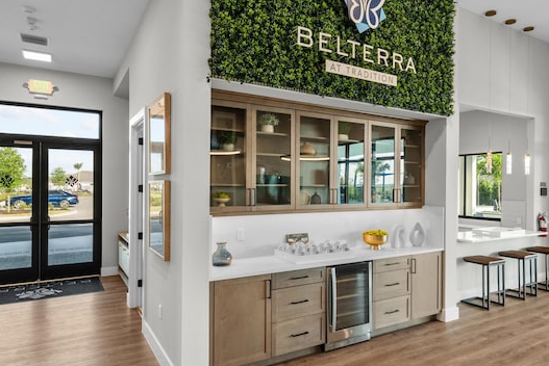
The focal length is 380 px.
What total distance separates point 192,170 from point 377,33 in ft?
7.64

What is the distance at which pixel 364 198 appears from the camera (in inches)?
163

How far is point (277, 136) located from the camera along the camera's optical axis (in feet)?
11.9

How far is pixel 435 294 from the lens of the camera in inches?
165

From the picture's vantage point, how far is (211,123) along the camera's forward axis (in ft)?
10.9

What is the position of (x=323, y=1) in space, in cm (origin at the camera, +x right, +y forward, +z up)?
(44, 338, 163)

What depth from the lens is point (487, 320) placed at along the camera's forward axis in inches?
165

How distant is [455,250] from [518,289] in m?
1.98

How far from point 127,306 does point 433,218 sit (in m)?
3.99

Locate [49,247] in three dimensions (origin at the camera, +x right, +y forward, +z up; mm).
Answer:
(-3664, 6372, -1066)

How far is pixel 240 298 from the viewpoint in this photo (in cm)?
304

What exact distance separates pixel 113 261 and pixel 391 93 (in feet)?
17.9

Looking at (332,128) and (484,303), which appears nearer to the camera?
(332,128)

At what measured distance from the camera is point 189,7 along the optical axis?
2.81 m

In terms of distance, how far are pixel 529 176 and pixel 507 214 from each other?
75 centimetres

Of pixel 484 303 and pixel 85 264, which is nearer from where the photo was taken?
pixel 484 303

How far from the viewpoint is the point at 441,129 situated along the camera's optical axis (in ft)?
14.1

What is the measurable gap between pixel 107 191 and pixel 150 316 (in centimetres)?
354

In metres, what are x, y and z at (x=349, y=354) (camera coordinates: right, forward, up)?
(0.70, 3.43, -1.58)

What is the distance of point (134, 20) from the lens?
14.5 feet

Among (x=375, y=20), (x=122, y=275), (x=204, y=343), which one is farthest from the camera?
(x=122, y=275)

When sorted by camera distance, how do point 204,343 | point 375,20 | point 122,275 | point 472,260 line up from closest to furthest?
point 204,343 < point 375,20 < point 472,260 < point 122,275
